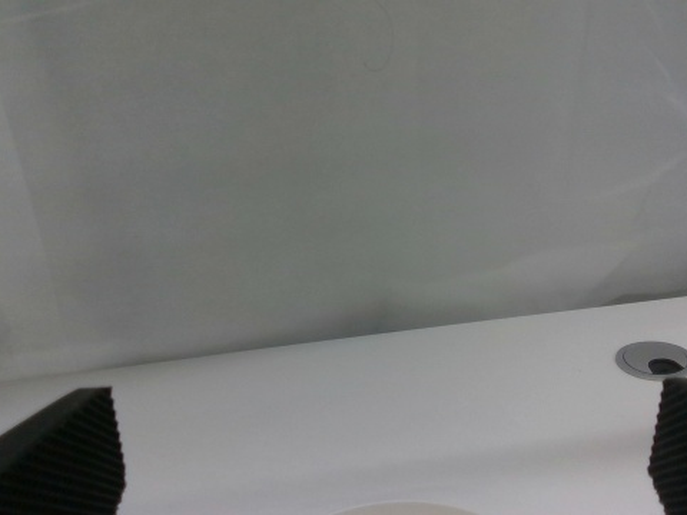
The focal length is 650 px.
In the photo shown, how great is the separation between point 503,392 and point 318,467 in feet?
0.51

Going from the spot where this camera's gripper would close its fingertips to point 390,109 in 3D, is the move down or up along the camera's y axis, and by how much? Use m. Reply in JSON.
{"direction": "up", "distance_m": 0.159}

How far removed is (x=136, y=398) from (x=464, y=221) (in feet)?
1.08

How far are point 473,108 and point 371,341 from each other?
0.23m

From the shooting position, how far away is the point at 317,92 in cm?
54.1

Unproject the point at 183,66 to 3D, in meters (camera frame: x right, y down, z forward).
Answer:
(-0.128, -0.154, 0.526)

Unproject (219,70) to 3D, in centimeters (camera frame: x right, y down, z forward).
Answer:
(-10.0, -15.2, 52.9)

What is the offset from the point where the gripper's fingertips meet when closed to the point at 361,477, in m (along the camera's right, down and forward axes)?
(0.002, 0.112, 0.307)

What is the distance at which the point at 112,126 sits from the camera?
0.54 meters

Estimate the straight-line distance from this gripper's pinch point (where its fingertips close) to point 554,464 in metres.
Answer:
0.34

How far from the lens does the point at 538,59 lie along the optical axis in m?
0.55

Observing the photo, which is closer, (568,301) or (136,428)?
(136,428)

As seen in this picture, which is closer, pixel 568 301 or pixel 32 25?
pixel 32 25

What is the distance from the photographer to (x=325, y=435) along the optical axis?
0.47 meters

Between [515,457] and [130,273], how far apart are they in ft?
1.19

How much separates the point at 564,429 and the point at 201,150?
360 millimetres

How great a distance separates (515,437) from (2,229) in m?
0.45

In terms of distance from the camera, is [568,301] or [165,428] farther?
[568,301]

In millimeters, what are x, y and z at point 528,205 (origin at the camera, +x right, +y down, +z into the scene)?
(172, -48, 597)

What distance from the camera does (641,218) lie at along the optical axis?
2.024 ft

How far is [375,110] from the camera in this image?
1.805ft

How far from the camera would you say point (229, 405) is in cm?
53.1

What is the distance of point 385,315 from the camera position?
623 mm

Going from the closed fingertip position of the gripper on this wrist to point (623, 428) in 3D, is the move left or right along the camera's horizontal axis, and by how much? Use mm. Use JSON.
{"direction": "right", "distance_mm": 180}

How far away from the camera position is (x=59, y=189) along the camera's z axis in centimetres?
55.3
